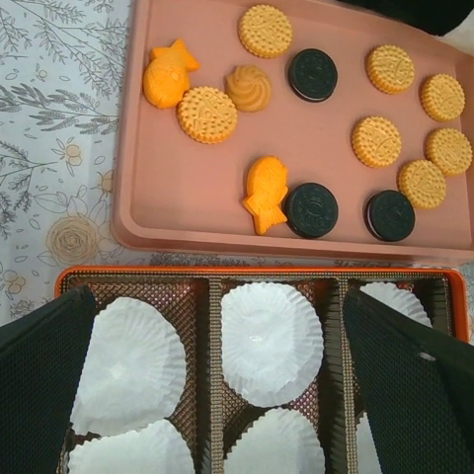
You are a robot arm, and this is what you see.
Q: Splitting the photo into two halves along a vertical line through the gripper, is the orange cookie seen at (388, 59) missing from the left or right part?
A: left
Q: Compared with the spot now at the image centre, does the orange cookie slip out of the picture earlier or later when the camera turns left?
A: earlier
